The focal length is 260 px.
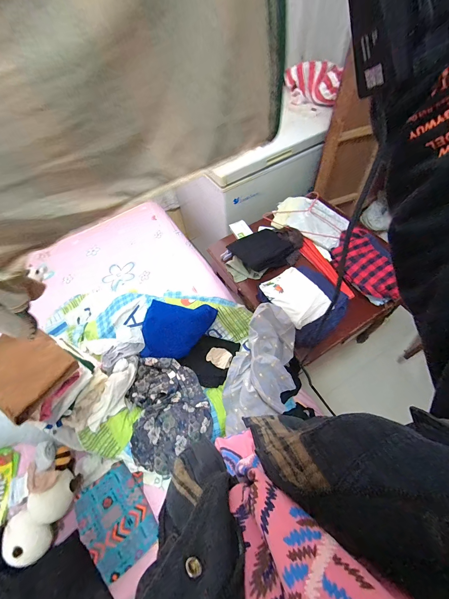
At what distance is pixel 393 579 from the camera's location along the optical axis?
0.139 meters

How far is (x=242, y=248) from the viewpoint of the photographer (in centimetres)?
109.7

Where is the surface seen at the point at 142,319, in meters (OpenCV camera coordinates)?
(-0.318, 0.076, 0.995)

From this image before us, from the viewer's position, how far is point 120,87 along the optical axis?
223 millimetres

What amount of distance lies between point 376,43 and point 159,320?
0.918 m

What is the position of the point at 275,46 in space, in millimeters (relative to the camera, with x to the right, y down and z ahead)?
(48, -240, 243)

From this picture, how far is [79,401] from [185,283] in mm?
622

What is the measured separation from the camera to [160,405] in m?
0.833

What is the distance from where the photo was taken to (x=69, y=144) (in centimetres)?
22.9

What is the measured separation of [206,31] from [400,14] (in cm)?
15.1

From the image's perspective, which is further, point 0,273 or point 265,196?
point 265,196

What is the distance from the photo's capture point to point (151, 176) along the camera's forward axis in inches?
11.54

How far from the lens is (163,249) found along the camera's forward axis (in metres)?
1.388

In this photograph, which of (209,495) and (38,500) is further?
(38,500)

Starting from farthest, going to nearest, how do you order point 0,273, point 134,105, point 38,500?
point 38,500
point 0,273
point 134,105

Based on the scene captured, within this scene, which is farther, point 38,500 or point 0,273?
point 38,500

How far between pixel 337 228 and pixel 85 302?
117.3cm

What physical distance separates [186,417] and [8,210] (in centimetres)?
72.4

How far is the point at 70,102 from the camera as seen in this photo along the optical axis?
21.0cm

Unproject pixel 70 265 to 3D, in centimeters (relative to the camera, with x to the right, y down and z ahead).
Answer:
(-82.8, -18.4, 137.5)

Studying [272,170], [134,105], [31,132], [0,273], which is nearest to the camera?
[31,132]

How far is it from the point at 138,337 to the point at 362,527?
90.6cm

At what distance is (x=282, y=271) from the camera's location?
1008 mm
